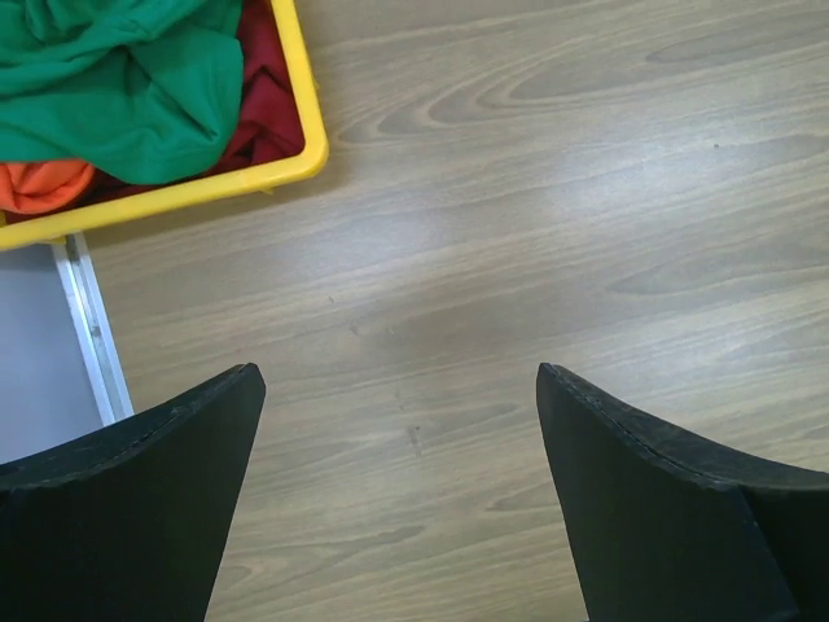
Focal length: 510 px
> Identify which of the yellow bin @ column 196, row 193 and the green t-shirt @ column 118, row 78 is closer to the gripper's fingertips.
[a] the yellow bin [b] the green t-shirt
[a]
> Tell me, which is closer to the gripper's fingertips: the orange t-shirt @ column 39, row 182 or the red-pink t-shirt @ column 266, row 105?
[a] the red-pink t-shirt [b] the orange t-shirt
[a]
